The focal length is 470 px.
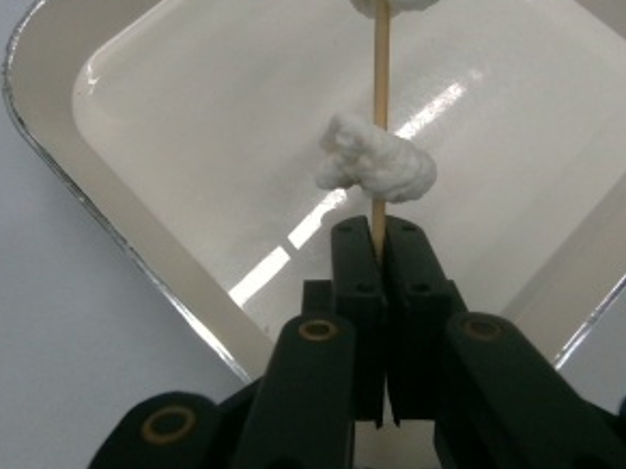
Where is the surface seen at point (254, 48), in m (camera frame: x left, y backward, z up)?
(0.017, -0.135, 0.054)

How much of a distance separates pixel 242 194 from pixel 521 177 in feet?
0.249

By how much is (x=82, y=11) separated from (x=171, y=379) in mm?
100

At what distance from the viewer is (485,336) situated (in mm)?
66

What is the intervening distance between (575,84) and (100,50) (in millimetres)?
137

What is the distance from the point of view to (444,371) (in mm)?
68

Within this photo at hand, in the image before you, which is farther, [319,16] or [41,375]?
[319,16]

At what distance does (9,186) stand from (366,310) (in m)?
0.107

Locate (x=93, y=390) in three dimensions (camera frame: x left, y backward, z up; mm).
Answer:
(53, -115, -38)

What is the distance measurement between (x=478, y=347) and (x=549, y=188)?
80 millimetres

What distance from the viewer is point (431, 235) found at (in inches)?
4.80

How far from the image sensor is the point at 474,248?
0.121 metres

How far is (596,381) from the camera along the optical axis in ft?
0.377

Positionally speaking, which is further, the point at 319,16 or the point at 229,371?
the point at 319,16

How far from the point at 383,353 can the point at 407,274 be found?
1.4cm

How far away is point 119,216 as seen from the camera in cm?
11.0

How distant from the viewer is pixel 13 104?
11.2 centimetres

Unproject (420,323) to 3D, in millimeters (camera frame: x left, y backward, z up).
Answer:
(-17, -73, -14)

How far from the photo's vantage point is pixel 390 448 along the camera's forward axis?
0.086 meters

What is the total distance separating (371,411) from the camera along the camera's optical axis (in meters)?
0.076
